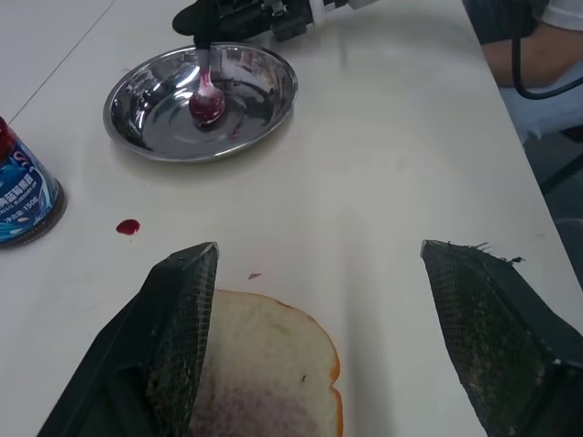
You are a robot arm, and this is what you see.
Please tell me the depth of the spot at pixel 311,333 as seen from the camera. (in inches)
6.5 in
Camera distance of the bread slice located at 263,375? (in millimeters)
155 mm
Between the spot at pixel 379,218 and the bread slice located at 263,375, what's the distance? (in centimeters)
10.9 cm
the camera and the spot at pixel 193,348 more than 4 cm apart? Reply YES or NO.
YES
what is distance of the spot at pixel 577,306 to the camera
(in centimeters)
17.4 cm
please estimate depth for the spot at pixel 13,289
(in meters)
0.205 m
